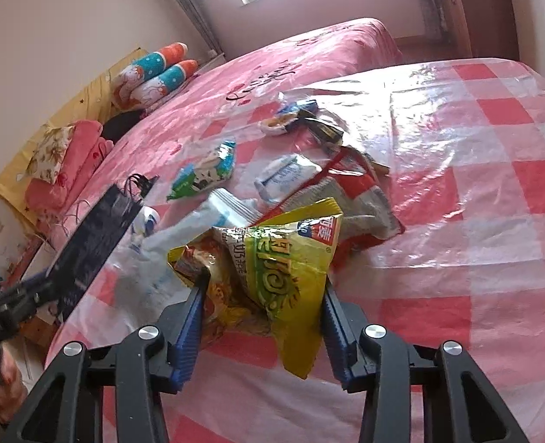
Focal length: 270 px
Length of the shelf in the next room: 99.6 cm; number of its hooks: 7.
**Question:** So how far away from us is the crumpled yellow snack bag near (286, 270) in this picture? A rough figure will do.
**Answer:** about 10 centimeters

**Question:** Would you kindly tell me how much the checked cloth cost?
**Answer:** I'm sorry, but I can't tell what the cloth cost from a photo.

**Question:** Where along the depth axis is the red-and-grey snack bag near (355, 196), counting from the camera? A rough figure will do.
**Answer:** about 16 centimeters

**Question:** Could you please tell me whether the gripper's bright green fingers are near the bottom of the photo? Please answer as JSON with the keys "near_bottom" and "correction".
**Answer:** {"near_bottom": true, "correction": "The gripper's fingers are black, not bright green."}

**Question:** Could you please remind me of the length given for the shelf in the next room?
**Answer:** The shelf in the next room is given as 99.6 cm long.

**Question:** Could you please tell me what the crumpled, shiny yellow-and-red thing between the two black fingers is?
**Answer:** A crumpled snack wrapper

